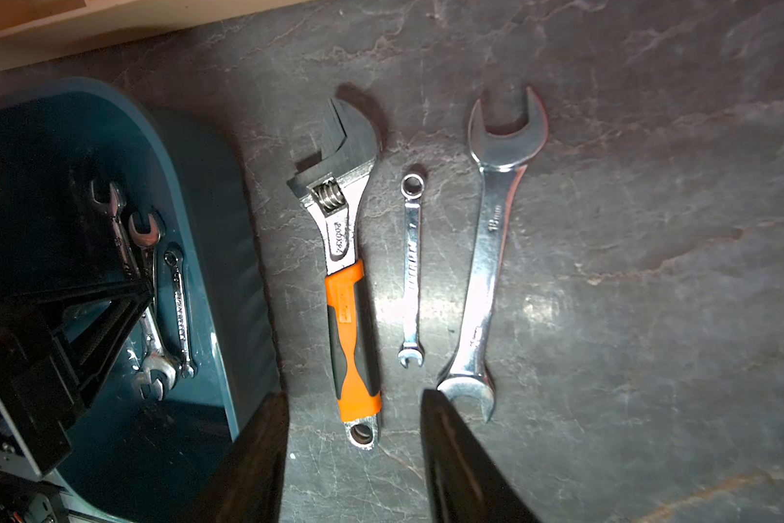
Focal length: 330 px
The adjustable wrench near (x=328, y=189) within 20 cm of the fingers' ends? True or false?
true
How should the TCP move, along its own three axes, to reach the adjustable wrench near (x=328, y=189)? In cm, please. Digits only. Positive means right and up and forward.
[-1.4, 2.5, 10.6]
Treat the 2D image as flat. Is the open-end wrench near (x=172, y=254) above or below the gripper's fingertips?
above
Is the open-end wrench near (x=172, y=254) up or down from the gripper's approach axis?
down
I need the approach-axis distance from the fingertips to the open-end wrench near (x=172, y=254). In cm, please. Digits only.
13.6
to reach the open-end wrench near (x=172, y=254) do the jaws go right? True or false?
false
